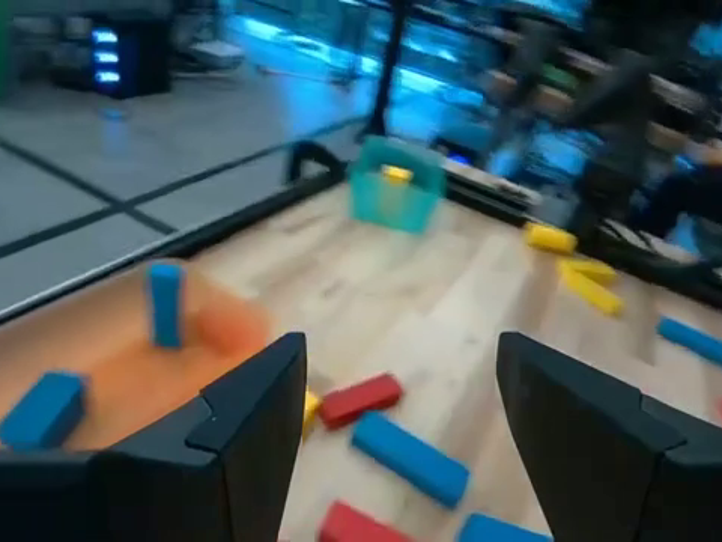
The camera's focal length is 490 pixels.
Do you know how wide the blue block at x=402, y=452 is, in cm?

2.9 centimeters

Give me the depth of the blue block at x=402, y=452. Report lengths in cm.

36.3 centimeters

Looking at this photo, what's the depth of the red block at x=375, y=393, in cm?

40.7 centimeters

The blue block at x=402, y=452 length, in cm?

9.1 centimeters

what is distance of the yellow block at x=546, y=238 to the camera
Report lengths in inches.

28.2 inches

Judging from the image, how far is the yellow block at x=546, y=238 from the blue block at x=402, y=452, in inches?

18.5 inches

